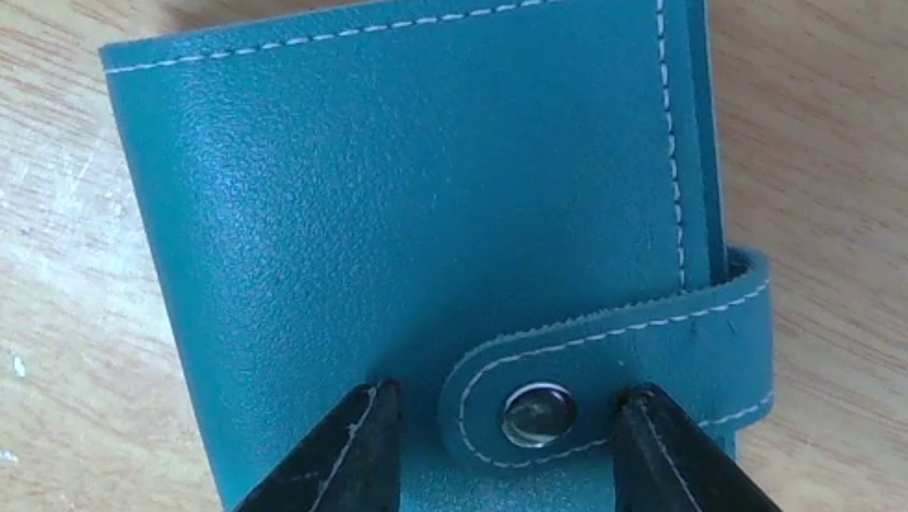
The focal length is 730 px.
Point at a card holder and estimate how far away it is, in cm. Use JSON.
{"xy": [451, 192], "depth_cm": 8.7}
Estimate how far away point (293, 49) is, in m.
0.083
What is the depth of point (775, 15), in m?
0.103
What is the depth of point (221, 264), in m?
0.087
